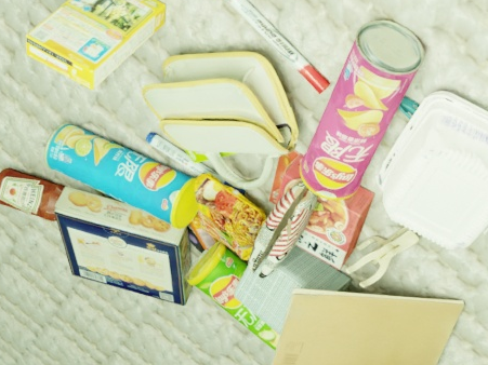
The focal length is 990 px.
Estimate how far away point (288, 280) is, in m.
1.214
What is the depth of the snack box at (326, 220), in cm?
118.3
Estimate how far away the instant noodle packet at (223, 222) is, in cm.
126.5
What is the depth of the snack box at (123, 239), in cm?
140.5
